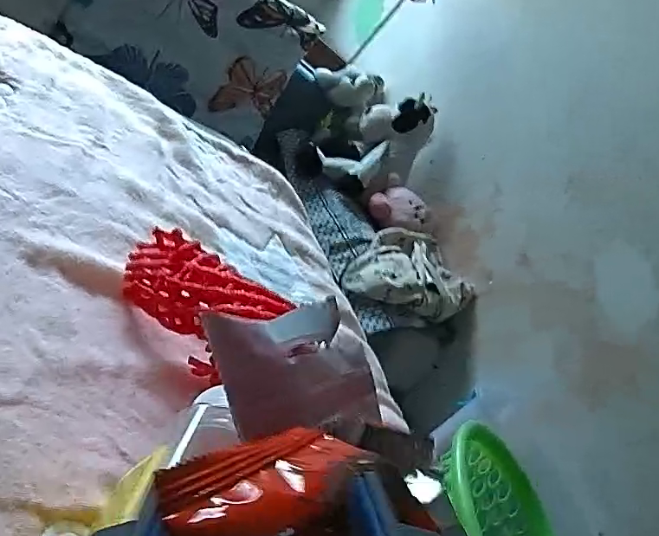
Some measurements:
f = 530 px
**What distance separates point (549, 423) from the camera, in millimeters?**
About 1042 millimeters.

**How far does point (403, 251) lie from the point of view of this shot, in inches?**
49.0 inches or so.

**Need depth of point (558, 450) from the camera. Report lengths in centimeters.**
Maybe 100.8 centimeters.

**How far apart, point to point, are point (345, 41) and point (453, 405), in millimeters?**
Around 1253 millimeters, point to point.

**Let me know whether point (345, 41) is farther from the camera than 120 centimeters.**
yes

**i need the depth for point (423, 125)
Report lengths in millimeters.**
It's about 1351 millimeters away.

